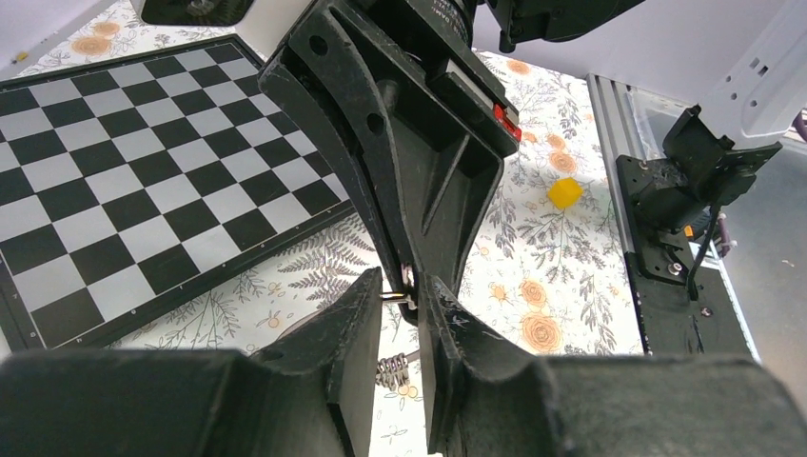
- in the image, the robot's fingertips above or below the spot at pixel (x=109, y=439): above
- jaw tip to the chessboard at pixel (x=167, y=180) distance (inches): 12.6
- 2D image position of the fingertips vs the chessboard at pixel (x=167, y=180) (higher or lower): lower
